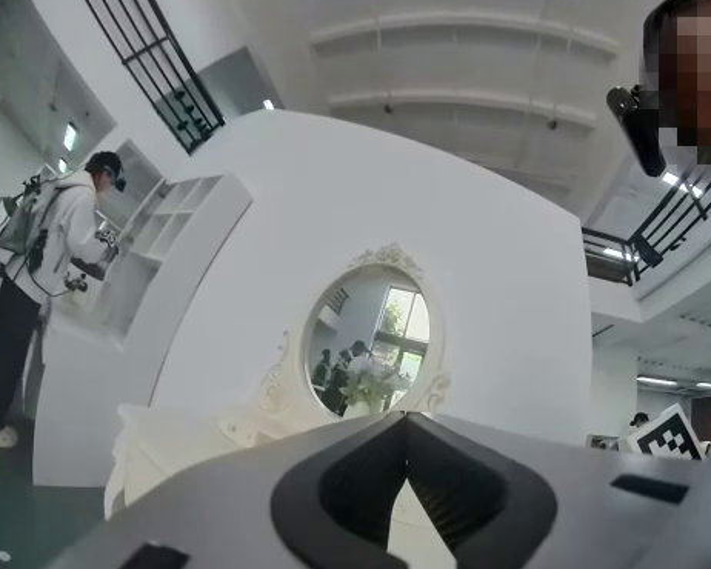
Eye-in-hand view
Input: Which one is closer up, the spot at pixel x=587, y=420 or the spot at pixel x=233, y=237? Tell me briefly.
Output: The spot at pixel x=587, y=420, by the look of it.
Input: Would the spot at pixel x=370, y=260 be farther from the viewpoint than the spot at pixel x=460, y=166? True or false?
Output: false
Input: Distance to the spot at pixel x=593, y=151 exceeds distance to the spot at pixel x=362, y=143 by how much? Tell me briefly.
Output: Roughly 1.33 meters.
